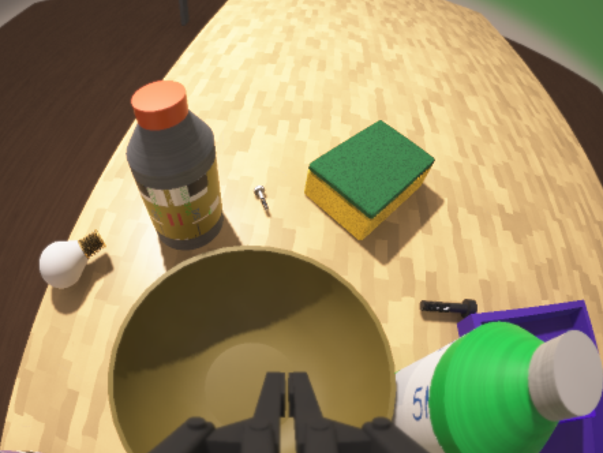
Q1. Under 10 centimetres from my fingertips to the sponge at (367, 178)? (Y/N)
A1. N

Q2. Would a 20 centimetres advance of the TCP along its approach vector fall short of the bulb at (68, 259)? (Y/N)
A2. N

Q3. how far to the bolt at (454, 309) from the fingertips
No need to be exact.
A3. 16 centimetres

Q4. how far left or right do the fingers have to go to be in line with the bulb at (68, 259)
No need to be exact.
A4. left: 15 centimetres

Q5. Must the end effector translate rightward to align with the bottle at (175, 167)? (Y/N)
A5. N

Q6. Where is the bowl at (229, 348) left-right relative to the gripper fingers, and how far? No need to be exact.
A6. left: 4 centimetres

